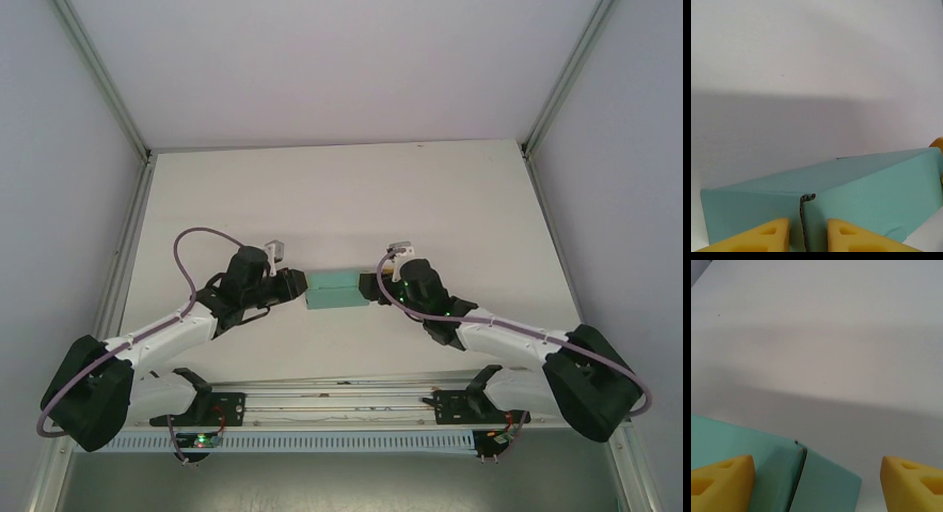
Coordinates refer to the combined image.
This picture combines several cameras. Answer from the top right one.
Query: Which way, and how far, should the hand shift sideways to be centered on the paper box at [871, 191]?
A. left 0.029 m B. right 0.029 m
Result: B
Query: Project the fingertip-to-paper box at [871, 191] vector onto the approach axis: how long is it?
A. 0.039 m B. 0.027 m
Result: B
